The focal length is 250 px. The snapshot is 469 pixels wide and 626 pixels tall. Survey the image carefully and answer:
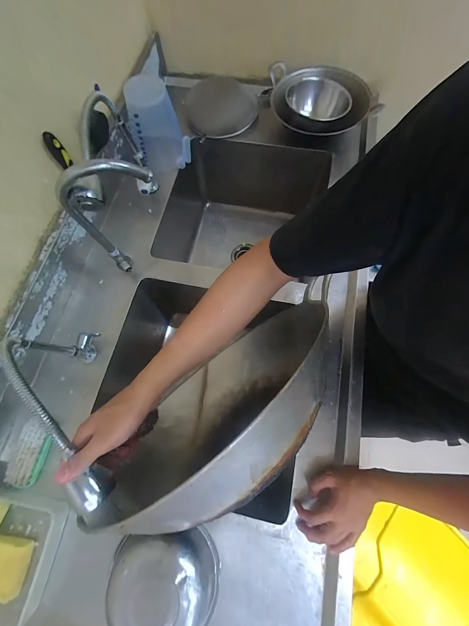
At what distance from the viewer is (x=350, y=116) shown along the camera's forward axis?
660 millimetres

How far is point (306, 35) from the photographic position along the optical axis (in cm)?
66.1

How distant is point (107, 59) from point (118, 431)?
4.520 ft

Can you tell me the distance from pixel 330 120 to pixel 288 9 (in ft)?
0.800

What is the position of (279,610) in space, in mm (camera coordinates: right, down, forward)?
(79, 525, 433)

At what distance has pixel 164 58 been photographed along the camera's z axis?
2.911ft

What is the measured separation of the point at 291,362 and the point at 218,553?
0.439m

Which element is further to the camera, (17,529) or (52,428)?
(17,529)

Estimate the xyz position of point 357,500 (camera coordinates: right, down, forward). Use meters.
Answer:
(0.215, 0.328, 0.430)

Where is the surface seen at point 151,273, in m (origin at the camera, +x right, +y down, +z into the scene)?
(-0.217, -0.103, 0.640)

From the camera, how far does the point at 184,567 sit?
41.8cm

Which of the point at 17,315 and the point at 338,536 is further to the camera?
the point at 17,315

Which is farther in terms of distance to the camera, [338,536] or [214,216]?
[214,216]

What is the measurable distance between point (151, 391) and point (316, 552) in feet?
1.470

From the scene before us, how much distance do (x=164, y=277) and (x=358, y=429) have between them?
56.5 centimetres

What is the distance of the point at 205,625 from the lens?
1.404ft

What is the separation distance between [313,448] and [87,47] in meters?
1.560

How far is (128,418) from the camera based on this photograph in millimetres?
304

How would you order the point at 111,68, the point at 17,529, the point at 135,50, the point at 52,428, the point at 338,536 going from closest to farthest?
the point at 52,428, the point at 338,536, the point at 17,529, the point at 135,50, the point at 111,68

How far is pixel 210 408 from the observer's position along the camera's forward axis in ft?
2.272

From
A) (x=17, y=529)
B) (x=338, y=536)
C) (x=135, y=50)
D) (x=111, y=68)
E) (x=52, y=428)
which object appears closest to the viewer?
(x=52, y=428)

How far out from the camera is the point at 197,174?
3.165ft

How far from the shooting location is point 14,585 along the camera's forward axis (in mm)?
439
